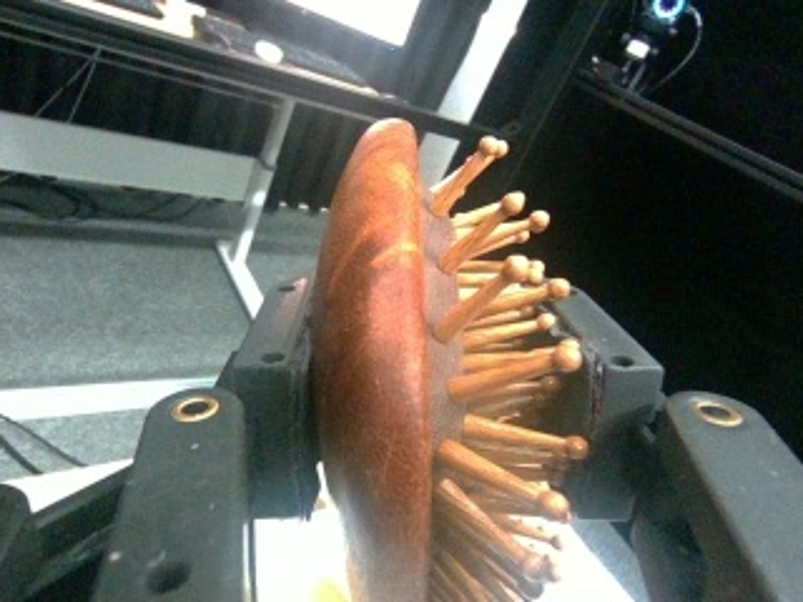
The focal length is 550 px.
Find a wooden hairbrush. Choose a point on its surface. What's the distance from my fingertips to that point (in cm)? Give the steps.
Where the fingertips would meet: at (418, 337), depth ≈ 11.4 cm
Wooden hairbrush: at (455, 482), depth ≈ 8.1 cm
Forward = object depth - fingertip depth = 8.1 - 11.4 = -3.3 cm
Right of the fingertips ≈ 0.3 cm
Down from the fingertips ≈ 2.0 cm
Distance = √(forward² + right² + down²) = √((-3.3)² + 0.3² + 2.0²) = 3.9 cm
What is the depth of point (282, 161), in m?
2.139
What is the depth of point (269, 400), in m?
0.079
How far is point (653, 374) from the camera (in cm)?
7.8
